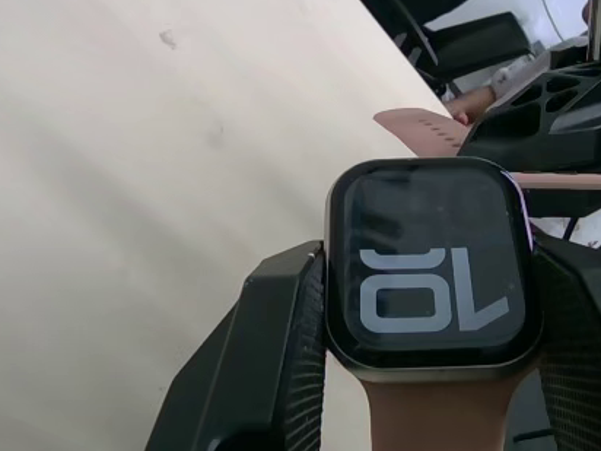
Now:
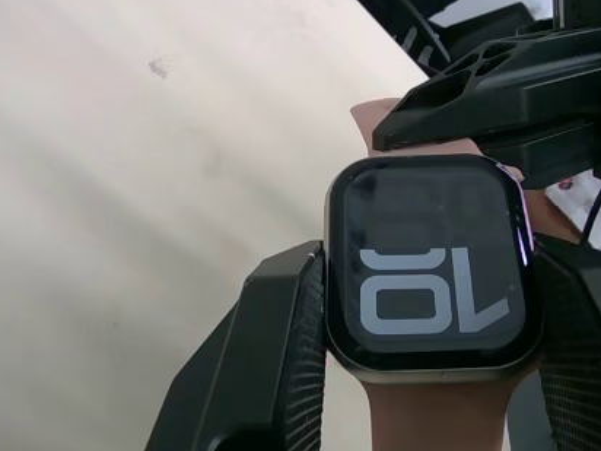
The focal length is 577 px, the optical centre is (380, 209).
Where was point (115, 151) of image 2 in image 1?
[120, 129]
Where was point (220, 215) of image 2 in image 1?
[223, 202]
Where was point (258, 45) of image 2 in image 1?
[262, 32]
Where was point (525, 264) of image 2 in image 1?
on the gripper
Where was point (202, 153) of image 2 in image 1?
[205, 138]
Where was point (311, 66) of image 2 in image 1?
[312, 57]
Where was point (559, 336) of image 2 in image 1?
on the gripper
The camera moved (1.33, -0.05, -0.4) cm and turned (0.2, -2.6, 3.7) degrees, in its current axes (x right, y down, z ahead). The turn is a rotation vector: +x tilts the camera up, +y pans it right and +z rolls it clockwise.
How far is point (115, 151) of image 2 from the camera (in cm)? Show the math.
Match in image 1: (120, 129)
Lens distortion: small
Corrected for the turn = (120, 129) rotated by (-0.2, 2.6, -3.7) degrees = (147, 148)
Shift in x = 147 - 115 = 32 px
Pixels from centre = 147 - 380 = -233 px
Depth = (focal length * move right - pixels from centre * move ahead) / shift = (577 * 1.33 - (-233) * (-0.4)) / 32 = (767.41 - 93.2) / 32 = 674.21 / 32 = 21.1 cm
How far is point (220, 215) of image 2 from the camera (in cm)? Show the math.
Match in image 1: (223, 202)
Lens distortion: small
Corrected for the turn = (223, 202) rotated by (-0.2, 2.6, -3.7) degrees = (251, 213)
Shift in x = 251 - 220 = 31 px
Pixels from centre = 251 - 380 = -129 px
Depth = (focal length * move right - pixels from centre * move ahead) / shift = (577 * 1.33 - (-129) * (-0.4)) / 31 = (767.41 - 51.6) / 31 = 715.81 / 31 = 23.1 cm
